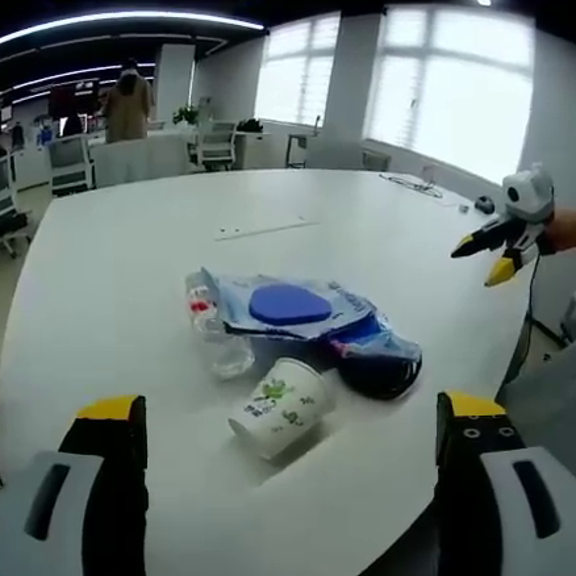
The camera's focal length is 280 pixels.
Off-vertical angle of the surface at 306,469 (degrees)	90
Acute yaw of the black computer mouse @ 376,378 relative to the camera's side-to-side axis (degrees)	8
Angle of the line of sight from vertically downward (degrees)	55
